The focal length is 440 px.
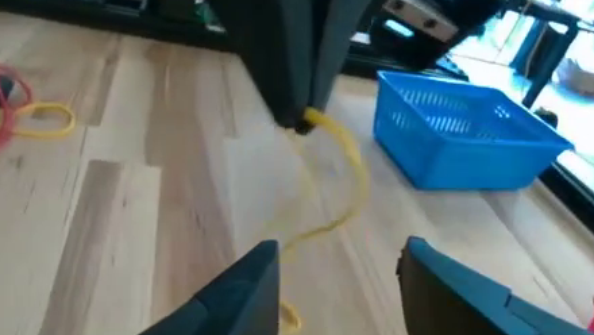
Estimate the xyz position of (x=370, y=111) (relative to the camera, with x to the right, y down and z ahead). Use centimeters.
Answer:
(7.8, -5.8, 46.2)

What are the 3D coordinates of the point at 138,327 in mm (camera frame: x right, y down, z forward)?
(-71, 72, 195)

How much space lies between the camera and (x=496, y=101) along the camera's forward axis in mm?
445

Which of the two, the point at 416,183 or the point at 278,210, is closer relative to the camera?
the point at 278,210

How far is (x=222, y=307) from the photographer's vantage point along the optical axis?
6.7 centimetres

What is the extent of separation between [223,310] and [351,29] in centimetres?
10.5

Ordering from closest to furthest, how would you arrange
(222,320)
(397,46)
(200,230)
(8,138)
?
(222,320)
(397,46)
(200,230)
(8,138)

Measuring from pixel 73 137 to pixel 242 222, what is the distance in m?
0.130

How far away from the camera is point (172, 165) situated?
299 millimetres

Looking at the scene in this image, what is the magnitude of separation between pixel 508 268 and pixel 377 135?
16.2 cm

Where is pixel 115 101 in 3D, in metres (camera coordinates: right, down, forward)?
(-0.141, -0.051, 0.344)

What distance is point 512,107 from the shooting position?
0.429 meters

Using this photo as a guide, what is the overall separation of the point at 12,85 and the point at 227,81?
0.587 feet

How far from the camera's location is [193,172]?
0.298 metres

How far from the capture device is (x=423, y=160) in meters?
0.343

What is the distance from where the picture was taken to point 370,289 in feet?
0.826

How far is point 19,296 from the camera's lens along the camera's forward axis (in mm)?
192

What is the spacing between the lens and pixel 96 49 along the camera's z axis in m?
0.413

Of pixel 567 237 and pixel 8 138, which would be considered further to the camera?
pixel 567 237

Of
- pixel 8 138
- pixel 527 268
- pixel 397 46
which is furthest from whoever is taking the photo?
pixel 527 268

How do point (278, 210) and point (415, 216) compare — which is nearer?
point (278, 210)

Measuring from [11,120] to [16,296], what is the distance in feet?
0.474

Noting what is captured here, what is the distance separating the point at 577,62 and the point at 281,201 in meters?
4.397
